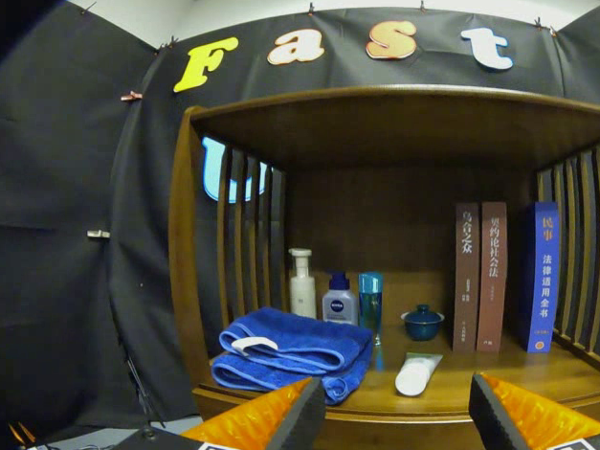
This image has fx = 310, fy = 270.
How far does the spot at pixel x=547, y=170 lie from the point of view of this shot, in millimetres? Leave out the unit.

476

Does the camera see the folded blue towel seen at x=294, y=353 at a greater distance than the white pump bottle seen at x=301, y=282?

no

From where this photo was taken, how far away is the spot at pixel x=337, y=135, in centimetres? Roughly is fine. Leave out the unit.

43

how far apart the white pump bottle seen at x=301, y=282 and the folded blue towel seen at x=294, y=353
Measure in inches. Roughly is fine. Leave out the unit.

8

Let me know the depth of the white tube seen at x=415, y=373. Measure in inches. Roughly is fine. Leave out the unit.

12

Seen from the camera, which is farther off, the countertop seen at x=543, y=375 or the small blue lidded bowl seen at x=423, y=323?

small blue lidded bowl

